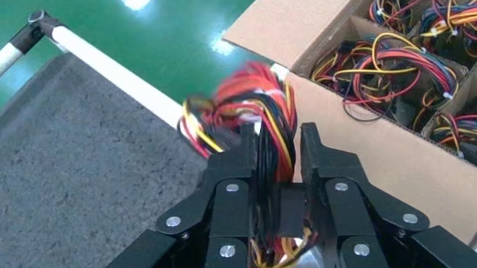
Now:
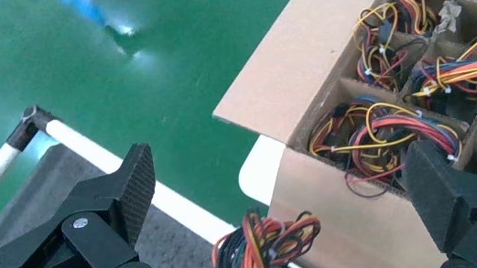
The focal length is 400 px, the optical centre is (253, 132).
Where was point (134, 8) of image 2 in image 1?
out of view
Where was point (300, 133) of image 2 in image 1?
[305, 61]
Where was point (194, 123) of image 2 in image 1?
[192, 76]
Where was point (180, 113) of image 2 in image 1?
[180, 64]
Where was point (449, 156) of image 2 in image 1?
[445, 94]
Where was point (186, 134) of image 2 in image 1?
[183, 84]
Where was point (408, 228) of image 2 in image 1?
[396, 153]
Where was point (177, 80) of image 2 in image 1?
[181, 31]
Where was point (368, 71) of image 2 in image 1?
[380, 11]
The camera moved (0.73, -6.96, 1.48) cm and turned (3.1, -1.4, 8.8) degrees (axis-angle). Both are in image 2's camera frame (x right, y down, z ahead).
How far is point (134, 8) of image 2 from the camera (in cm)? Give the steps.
Same point in image 1: out of view, so can't triangulate
Depth by eye ≈ 202.5 cm
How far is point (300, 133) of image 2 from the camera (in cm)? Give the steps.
Same point in image 1: (305, 61)
Lens distortion: small
With the camera's turn undone = (305, 61) rotated by (-3.1, 1.4, -8.8) degrees = (305, 75)
Shift in y = 75 - 133 = -58 px
Pixels from centre = 75 - 132 = -57 px
Depth = (focal length * move down - pixels from centre * move ahead) / shift = (400 * (-6.96) - (-57) * 1.48) / (-58) = (-2784 - (-84.36)) / (-58) = -2699.64 / (-58) = 46.5 cm
